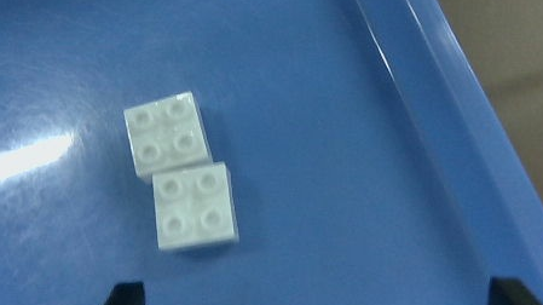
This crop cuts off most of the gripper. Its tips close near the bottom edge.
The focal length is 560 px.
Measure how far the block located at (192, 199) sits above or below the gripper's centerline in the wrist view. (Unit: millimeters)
up 5
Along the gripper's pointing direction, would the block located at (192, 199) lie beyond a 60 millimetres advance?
Yes
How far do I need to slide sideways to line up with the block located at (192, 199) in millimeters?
left 46
